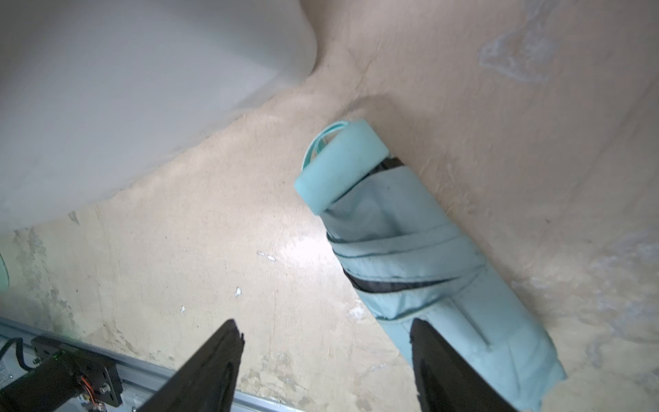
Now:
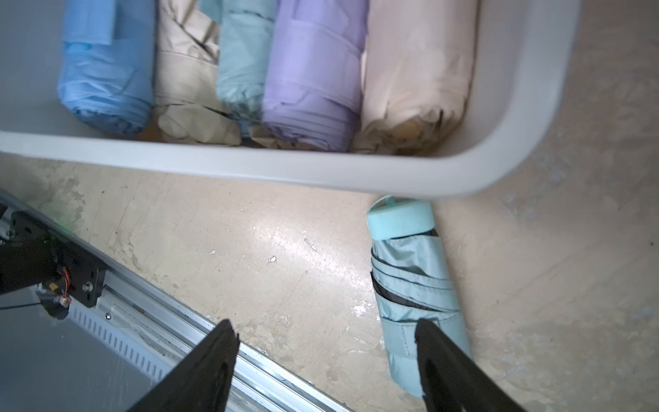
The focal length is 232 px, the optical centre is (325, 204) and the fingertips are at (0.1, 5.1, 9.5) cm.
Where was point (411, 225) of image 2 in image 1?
[348, 170]
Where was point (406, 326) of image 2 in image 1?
[406, 322]
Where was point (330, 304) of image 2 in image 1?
[320, 319]
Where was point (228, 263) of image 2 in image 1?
[201, 315]
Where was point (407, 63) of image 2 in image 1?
out of view
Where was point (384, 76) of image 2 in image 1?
out of view
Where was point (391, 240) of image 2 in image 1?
[334, 205]
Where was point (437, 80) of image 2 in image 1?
out of view
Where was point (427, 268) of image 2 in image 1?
[400, 222]
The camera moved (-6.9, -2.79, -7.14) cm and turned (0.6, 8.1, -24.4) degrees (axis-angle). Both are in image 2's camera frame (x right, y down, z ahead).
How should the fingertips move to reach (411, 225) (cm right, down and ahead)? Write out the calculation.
In image 1: (348, 170)
Lens distortion: small
With the camera's turn undone = (348, 170) rotated by (-0.6, -8.1, 24.4) degrees = (327, 178)
Shift in x = 327 − 411 = -84 px
Pixels from centre = 327 − 325 = 2 px
Depth = (focal length × move right − pixels from centre × move ahead) ÷ shift = (232 × (-6.9) − 2 × (-7.14)) ÷ (-84) = (-1600.8 − (-14.28)) ÷ (-84) = -1586.52 ÷ (-84) = 18.9 cm
Right of the camera = (x − centre x) × depth ÷ focal length = (411 − 325) × 18.9 ÷ 232 = 7.0 cm
Down from the camera = (y − centre y) × depth ÷ focal length = (225 − 204) × 18.9 ÷ 232 = 1.7 cm
Offset = (right, down, depth) − fingertips = (7.0, 1.7, 18.9) − (0.1, 5.1, 9.5) = (6.9, -3.4, 9.4) cm
Would closing now pinch that exact spot? no
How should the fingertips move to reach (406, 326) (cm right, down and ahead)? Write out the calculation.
In image 1: (406, 322)
Lens distortion: small
With the camera's turn undone = (406, 322) rotated by (-0.6, -8.1, 24.4) degrees = (317, 338)
Shift in x = 317 − 406 = -89 px
Pixels from centre = 317 − 325 = -8 px
Depth = (focal length × move right − pixels from centre × move ahead) ÷ shift = (232 × (-6.9) − (-8) × (-7.14)) ÷ (-89) = (-1600.8 − 57.12) ÷ (-89) = -1657.92 ÷ (-89) = 18.6 cm
Right of the camera ≈ 6.5 cm
Down from the camera ≈ 9.2 cm
Offset = (right, down, depth) − fingertips = (6.5, 9.2, 18.6) − (0.1, 5.1, 9.5) = (6.4, 4.1, 9.1) cm
Would closing now pinch that exact spot? no
